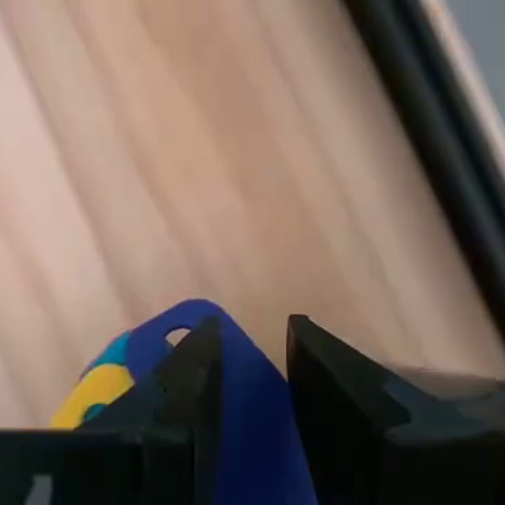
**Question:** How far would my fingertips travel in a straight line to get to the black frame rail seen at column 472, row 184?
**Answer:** Distance is 12.4 centimetres.

